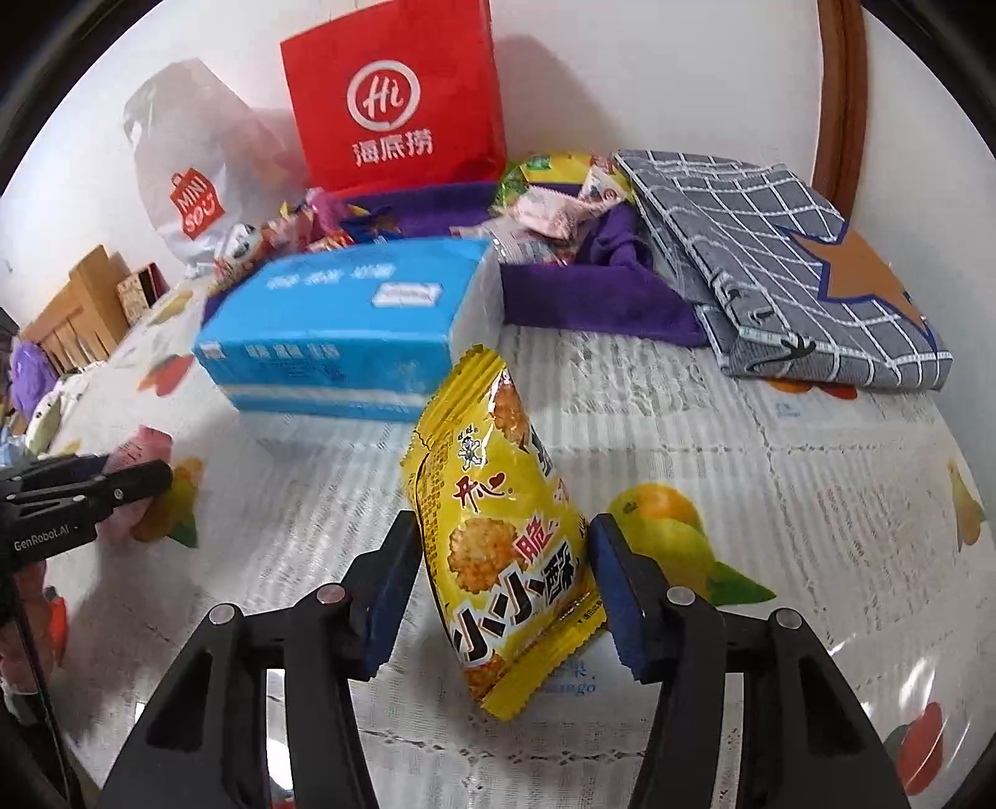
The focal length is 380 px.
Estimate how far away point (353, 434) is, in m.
0.175
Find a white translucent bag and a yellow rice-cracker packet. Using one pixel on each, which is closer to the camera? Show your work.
White translucent bag: at (233, 175), depth ~ 29.2 cm
Yellow rice-cracker packet: at (503, 529), depth ~ 9.1 cm
Compare the depths: 9.1 < 29.2
Closer to the camera: yellow rice-cracker packet
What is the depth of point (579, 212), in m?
0.242
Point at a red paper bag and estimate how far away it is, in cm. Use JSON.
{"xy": [434, 127], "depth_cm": 30.1}
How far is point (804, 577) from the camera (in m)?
0.108
